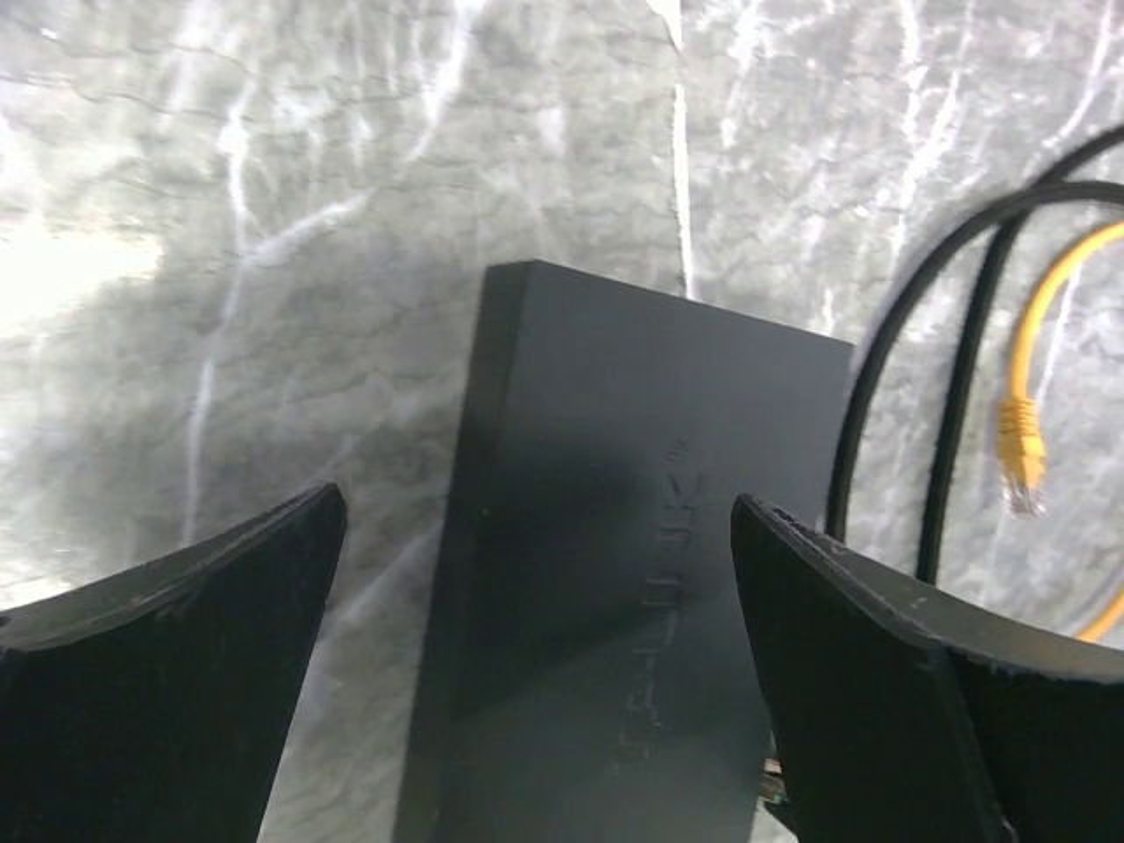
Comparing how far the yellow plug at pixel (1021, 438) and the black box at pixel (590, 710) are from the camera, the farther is the yellow plug.
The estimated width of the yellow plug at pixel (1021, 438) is two centimetres.
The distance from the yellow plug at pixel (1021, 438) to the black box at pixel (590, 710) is twenty centimetres.
